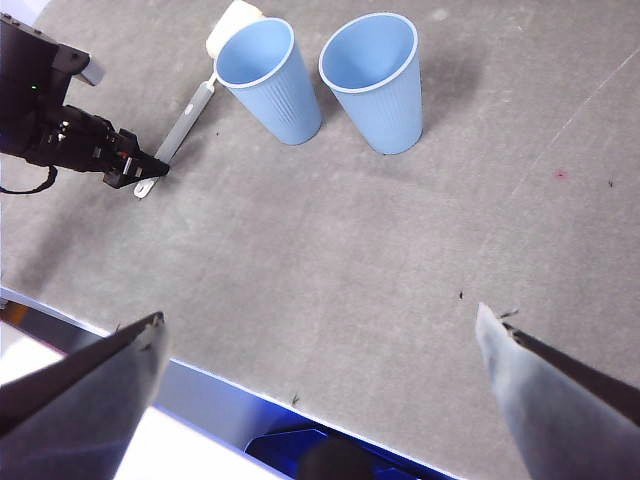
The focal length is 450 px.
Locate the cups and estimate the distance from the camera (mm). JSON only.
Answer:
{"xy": [268, 81], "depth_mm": 398}

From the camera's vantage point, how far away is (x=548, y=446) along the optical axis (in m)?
0.09

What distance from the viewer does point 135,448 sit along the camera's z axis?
0.41 m

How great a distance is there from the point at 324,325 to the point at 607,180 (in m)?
0.26

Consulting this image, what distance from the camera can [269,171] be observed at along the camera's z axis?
49.3 centimetres

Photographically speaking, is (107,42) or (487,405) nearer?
(487,405)

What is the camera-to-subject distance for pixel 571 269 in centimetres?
34.4

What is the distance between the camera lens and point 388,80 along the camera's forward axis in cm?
34.6

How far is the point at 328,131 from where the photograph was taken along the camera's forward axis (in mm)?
486

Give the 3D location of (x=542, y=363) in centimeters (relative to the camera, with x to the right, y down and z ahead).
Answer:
(4.0, 2.4, 8.5)

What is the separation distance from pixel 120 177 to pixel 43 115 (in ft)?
0.33

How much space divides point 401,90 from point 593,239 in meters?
0.19

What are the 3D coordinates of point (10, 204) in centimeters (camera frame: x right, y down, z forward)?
(-44.5, -4.8, 63.4)

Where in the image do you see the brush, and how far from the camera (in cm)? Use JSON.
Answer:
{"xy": [185, 124], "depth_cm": 56.3}

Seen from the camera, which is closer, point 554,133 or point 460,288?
point 460,288

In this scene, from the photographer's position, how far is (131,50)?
686 millimetres

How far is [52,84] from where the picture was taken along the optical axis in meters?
0.39

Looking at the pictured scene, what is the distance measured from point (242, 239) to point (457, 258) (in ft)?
0.71

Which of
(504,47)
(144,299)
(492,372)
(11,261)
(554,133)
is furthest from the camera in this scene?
(11,261)
